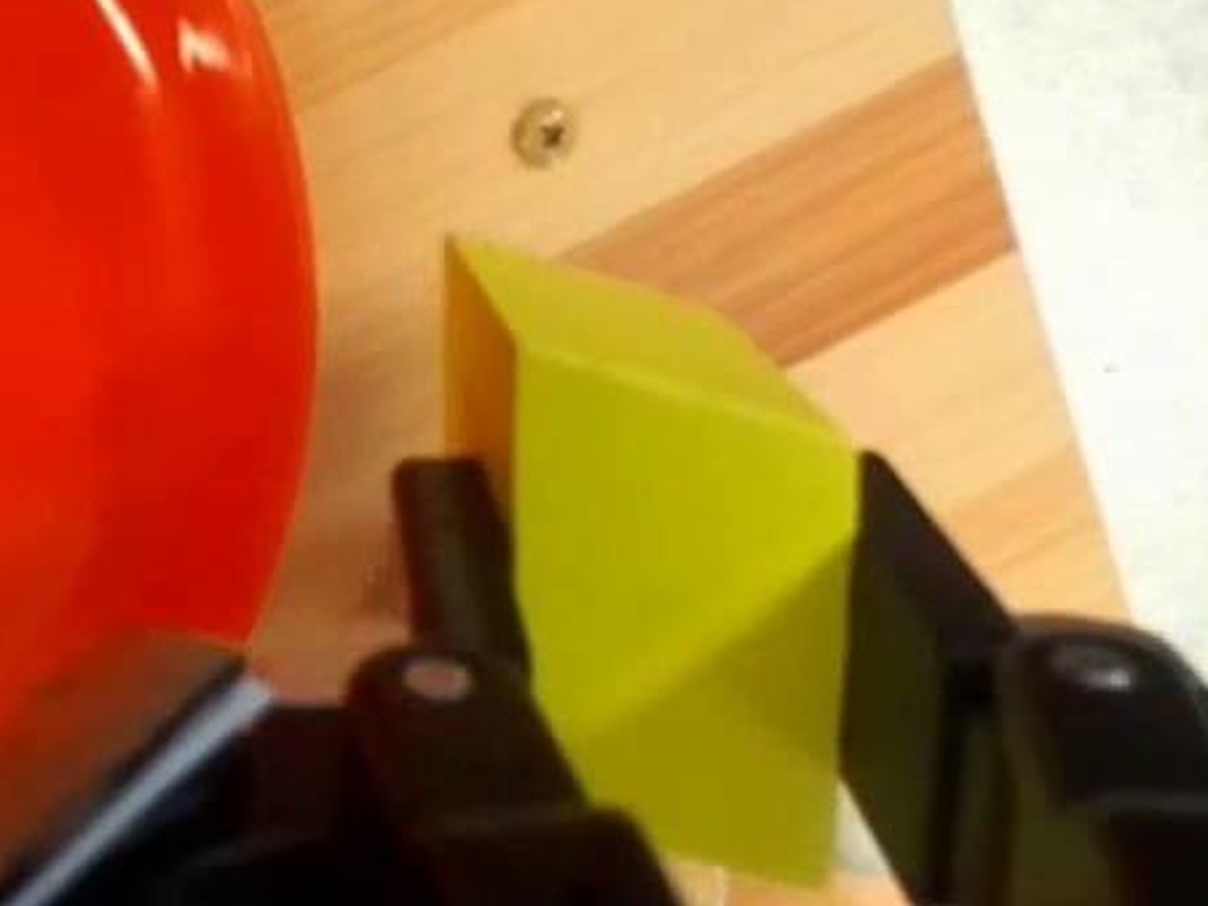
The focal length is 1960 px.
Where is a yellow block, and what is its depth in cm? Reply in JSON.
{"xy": [676, 475], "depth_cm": 15.8}
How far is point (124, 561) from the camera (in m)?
0.24
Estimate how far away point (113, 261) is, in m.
0.23
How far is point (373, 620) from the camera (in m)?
0.25
